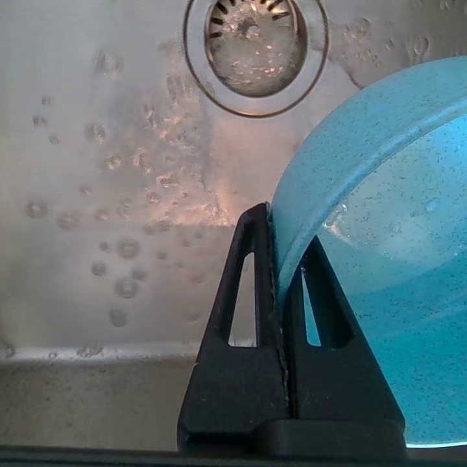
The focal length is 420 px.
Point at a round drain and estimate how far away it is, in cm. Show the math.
Position in the image: (255, 39)
Endpoints: (187, 58), (324, 58)
Size in the image = 324 - 187 = 137 px
True size ≈ 11.5 cm
Depth = focal length * true size / size in the image = 420 * 11.5 / 137 = 35.3 cm
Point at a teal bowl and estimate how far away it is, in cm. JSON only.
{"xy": [460, 185], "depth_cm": 16.7}
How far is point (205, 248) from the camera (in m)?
0.37
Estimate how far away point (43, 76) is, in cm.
30.4
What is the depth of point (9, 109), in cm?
30.4
